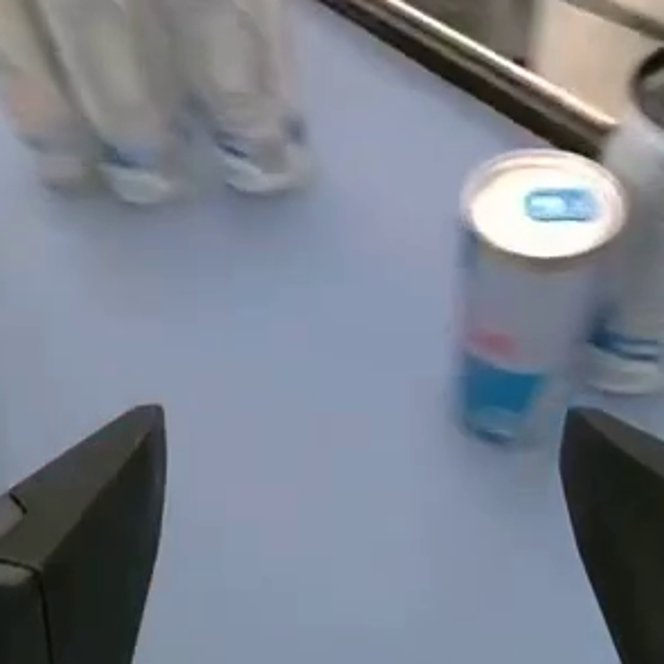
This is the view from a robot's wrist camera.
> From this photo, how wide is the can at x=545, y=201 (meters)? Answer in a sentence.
The can at x=545, y=201 is roughly 0.049 m across.
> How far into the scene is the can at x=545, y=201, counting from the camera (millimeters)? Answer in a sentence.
Measured from the camera, the can at x=545, y=201 is 249 mm away.
